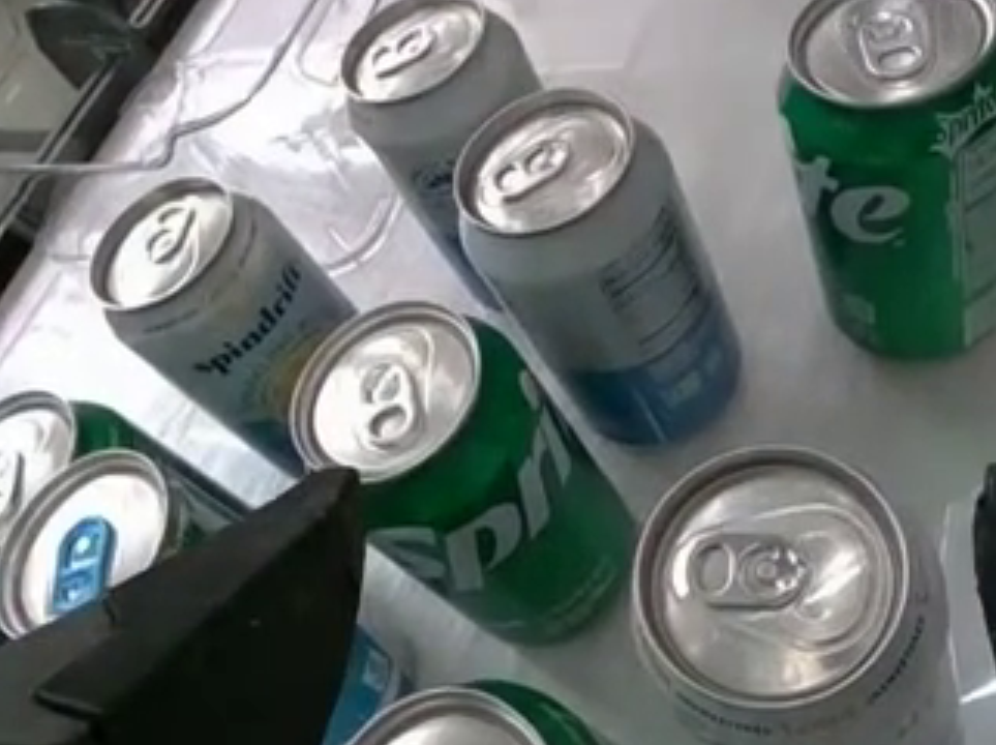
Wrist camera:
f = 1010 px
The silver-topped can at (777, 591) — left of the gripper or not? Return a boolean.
False
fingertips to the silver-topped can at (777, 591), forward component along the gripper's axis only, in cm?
Roughly 7.5 centimetres.
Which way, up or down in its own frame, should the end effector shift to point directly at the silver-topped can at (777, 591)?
Down.
